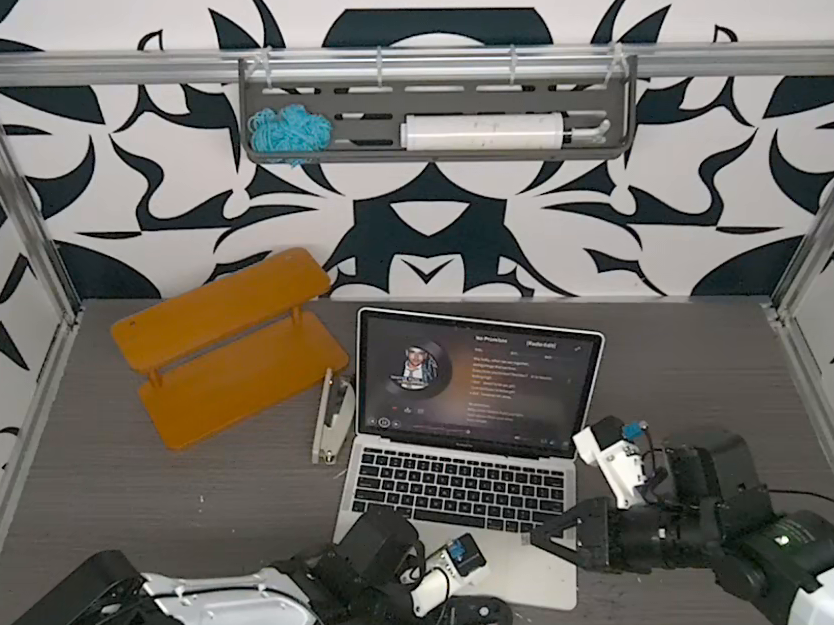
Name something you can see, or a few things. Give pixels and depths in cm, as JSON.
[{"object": "grey stapler", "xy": [337, 398], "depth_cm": 107.6}, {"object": "teal cloth ball", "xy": [296, 134], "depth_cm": 92.1}, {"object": "white paper roll", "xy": [523, 136], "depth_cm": 91.5}]
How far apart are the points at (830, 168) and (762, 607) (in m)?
0.768
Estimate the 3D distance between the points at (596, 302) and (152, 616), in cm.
93.9
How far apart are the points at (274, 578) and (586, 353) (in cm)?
48.1
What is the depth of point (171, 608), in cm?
50.4
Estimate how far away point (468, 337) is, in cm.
93.3
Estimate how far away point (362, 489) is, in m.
0.994
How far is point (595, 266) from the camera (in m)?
1.216
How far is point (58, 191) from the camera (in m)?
1.101
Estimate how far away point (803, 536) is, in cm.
57.0
